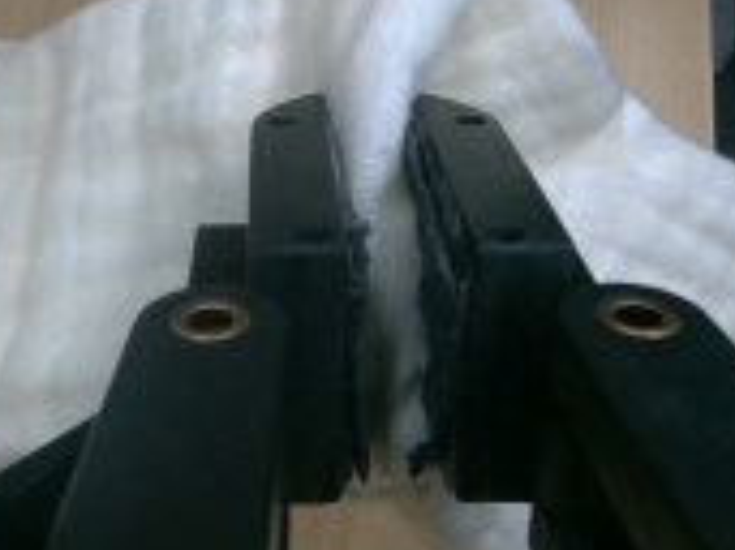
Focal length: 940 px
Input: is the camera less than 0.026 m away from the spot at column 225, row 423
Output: no
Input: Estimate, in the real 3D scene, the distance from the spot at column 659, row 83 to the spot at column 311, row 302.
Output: 0.20 m
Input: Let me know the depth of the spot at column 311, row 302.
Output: 0.08 m
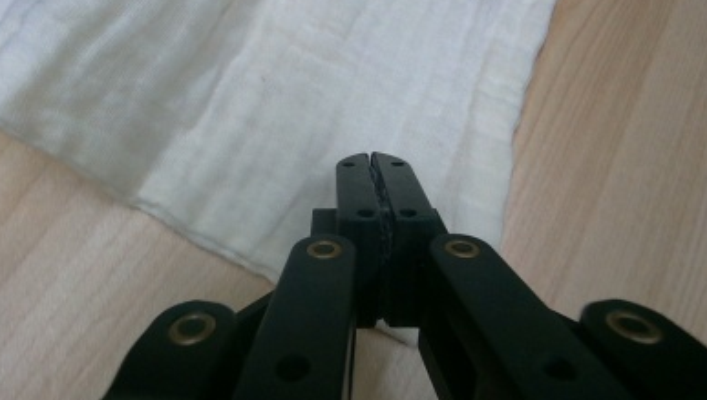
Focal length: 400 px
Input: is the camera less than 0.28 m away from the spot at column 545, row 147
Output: yes
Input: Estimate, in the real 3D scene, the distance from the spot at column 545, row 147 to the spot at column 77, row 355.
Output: 0.14 m
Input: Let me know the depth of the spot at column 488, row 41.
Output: 0.14 m
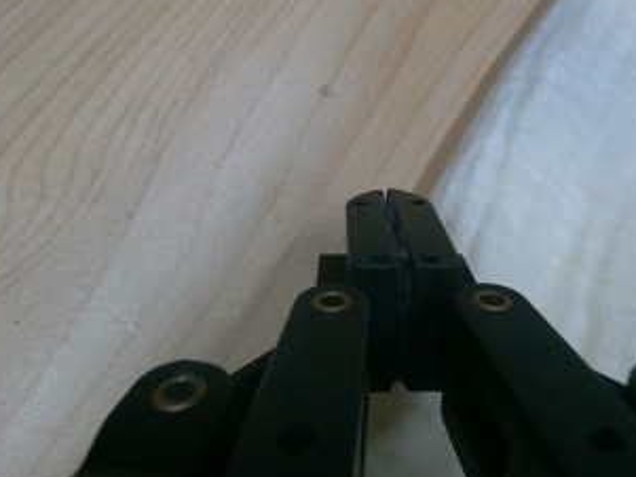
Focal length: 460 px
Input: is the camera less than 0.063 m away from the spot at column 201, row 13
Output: no
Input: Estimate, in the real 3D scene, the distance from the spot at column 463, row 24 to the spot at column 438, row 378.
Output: 0.11 m
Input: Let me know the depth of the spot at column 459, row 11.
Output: 0.14 m
